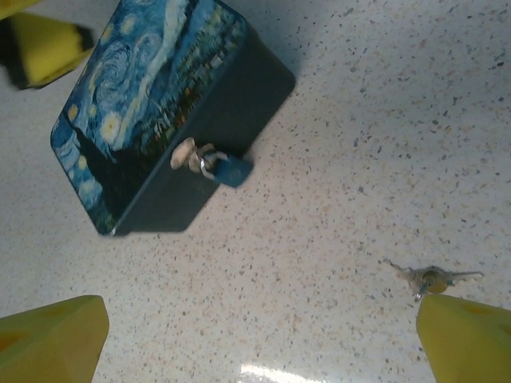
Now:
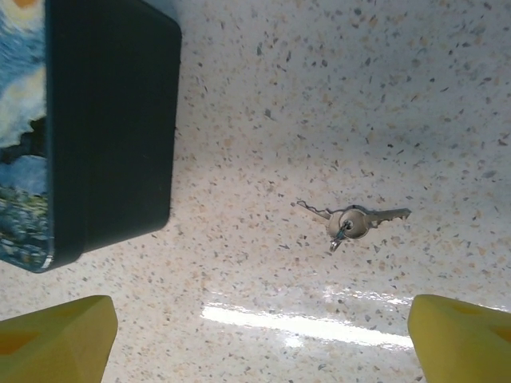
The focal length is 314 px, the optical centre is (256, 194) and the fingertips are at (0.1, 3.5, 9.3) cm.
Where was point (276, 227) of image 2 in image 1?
[364, 279]
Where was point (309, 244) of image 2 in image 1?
[393, 296]
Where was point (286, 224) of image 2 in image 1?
[373, 278]
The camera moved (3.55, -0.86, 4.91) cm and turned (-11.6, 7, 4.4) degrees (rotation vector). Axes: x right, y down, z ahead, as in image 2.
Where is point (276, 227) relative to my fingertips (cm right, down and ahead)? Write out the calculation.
In image 1: (364, 279)
Lens distortion: small
Corrected for the turn = (364, 279) rotated by (11.6, -7, -4.4) degrees = (323, 205)
Parallax in x = 323 - 276 = 47 px
Pixels from centre = 323 - 256 = 67 px
Depth = (focal length * move right - pixels from centre * move ahead) / parallax = (314 * 3.55 - 67 * 4.91) / 47 = (1114.7 - 328.97) / 47 = 785.73 / 47 = 16.7 cm
Right of the camera = (x - centre x) * depth / focal length = (276 - 256) * 16.7 / 314 = 1.1 cm
Down from the camera = (y - centre y) * depth / focal length = (227 - 194) * 16.7 / 314 = 1.8 cm
Offset = (right, down, depth) - fingertips = (1.1, 1.8, 16.7) - (0.1, 3.5, 9.3) = (1.0, -1.7, 7.4) cm
Between the fingers? no
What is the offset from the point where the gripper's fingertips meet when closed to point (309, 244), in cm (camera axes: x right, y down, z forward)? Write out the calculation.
In image 1: (393, 296)
Lens distortion: small
Corrected for the turn = (393, 296) rotated by (11.6, -7, -4.4) degrees = (349, 218)
Parallax in x = 349 - 309 = 40 px
Pixels from centre = 349 - 256 = 93 px
Depth = (focal length * move right - pixels from centre * move ahead) / parallax = (314 * 3.55 - 93 * 4.91) / 40 = (1114.7 - 456.63) / 40 = 658.07 / 40 = 16.5 cm
Right of the camera = (x - centre x) * depth / focal length = (309 - 256) * 16.5 / 314 = 2.8 cm
Down from the camera = (y - centre y) * depth / focal length = (244 - 194) * 16.5 / 314 = 2.6 cm
Offset = (right, down, depth) - fingertips = (2.8, 2.6, 16.5) - (0.1, 3.5, 9.3) = (2.7, -0.9, 7.2) cm
Between the fingers? no
